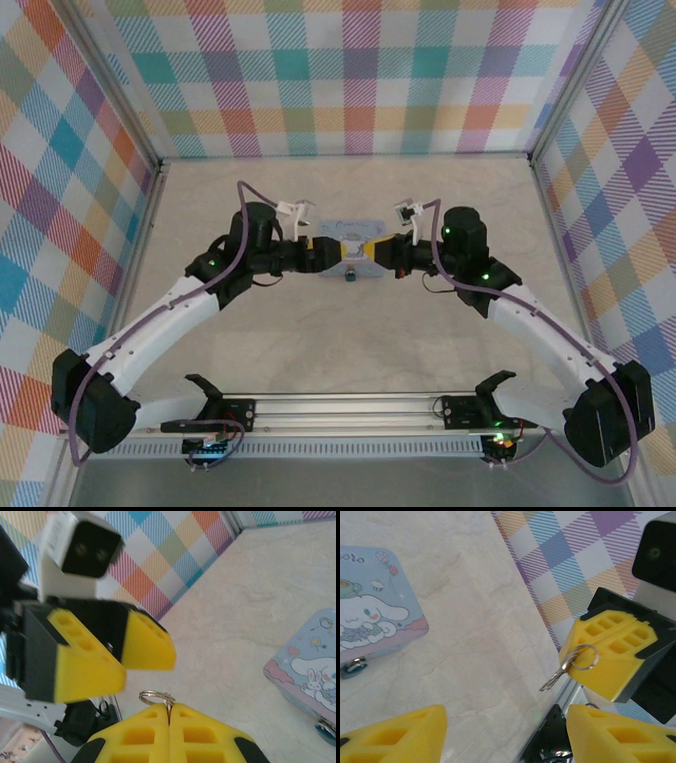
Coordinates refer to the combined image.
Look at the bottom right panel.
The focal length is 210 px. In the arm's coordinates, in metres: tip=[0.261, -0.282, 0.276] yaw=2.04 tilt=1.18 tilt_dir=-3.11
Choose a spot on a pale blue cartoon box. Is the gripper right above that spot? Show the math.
Pale blue cartoon box: pixel (376, 600)
Spot straight below the gripper: (352, 744)
Gap right in the picture ≈ -0.043 m, ignoring height (the point only appears right of the landing spot because of the viewpoint)
Gap up in the picture ≈ 0.149 m
Picture right, in the arm's axes = (cos(yaw), sin(yaw)) = (cos(2.04), sin(2.04)) = (-0.452, 0.892)
Picture up, in the arm's axes = (-sin(yaw), cos(yaw)) = (-0.892, -0.452)
Move = gap right × picture right + gap up × picture up = -0.043 × (-0.452, 0.892) + 0.149 × (-0.892, -0.452) = (-0.113, -0.106) m
Goal = tip + move = (0.261, -0.282) + (-0.113, -0.106) = (0.148, -0.388) m
Distance to move = √((-0.113)² + (-0.106)²) = 0.155 m
Lined up (within 0.02 m)? 0.155 ≥ 0.02, so no
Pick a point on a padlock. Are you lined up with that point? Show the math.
Padlock: pixel (353, 667)
Spot straight below the gripper: (352, 744)
Gap right in the picture ≈ -0.034 m
Gap up in the picture ≈ 0.077 m
Picture right, in the arm's axes = (cos(yaw), sin(yaw)) = (cos(2.04), sin(2.04)) = (-0.452, 0.892)
Picture up, in the arm's axes = (-sin(yaw), cos(yaw)) = (-0.892, -0.452)
Move = gap right × picture right + gap up × picture up = -0.034 × (-0.452, 0.892) + 0.077 × (-0.892, -0.452) = (-0.053, -0.065) m
Goal = tip + move = (0.261, -0.282) + (-0.053, -0.065) = (0.208, -0.347) m
Distance to move = √((-0.053)² + (-0.065)²) = 0.084 m
Lined up (within 0.02 m)? 0.084 ≥ 0.02, so no
